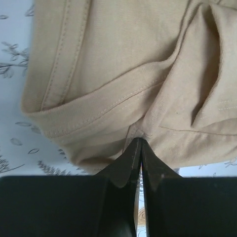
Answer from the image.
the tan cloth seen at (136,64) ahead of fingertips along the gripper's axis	2.2 cm
